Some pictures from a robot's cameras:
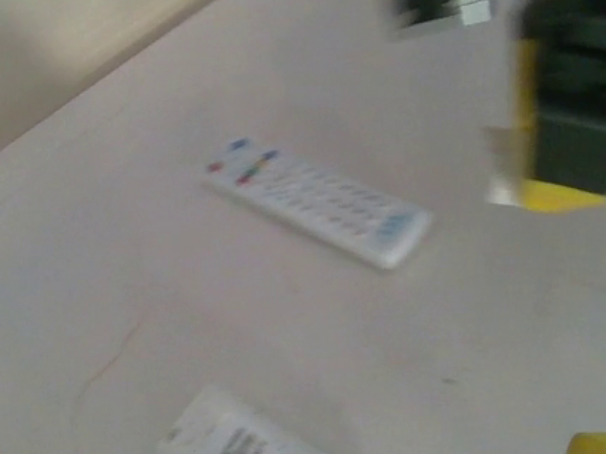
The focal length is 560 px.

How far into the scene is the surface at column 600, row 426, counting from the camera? 29.0 cm
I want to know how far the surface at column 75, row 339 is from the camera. 37.5 cm
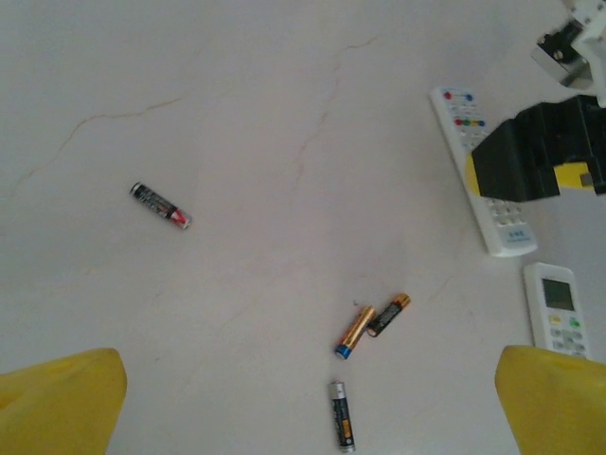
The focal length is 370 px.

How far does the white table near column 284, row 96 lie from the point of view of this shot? 31.9 cm
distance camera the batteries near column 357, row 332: 26.4 cm
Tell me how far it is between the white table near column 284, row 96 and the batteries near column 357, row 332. 20.2 cm
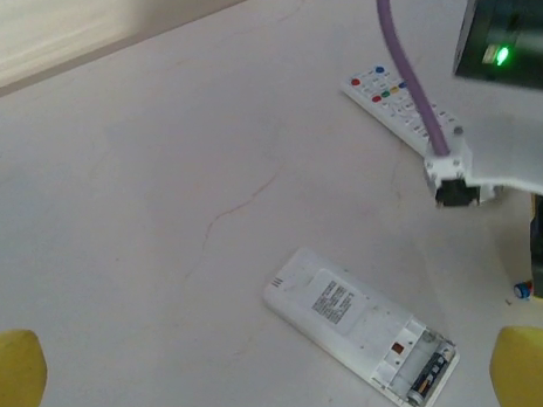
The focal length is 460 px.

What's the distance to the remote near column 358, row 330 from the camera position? 30.6 cm
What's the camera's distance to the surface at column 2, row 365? 8.2 cm
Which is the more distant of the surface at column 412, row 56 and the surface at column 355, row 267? the surface at column 412, row 56
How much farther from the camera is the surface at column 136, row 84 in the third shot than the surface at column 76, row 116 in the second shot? 25.4 cm
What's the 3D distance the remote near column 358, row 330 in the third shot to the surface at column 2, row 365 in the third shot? 25.3 cm
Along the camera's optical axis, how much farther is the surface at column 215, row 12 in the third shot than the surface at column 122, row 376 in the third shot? 28.0 cm
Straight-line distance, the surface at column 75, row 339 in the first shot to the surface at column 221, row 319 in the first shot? 10.5 cm
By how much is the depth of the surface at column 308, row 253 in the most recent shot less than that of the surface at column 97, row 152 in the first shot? 16.0 cm
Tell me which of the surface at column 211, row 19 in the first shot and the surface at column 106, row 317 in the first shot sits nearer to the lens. the surface at column 106, row 317 in the first shot
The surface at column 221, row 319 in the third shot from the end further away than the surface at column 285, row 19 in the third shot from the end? no
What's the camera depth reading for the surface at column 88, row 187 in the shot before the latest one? 23.7 cm
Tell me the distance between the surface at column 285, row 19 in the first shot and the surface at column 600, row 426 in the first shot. 48.0 cm
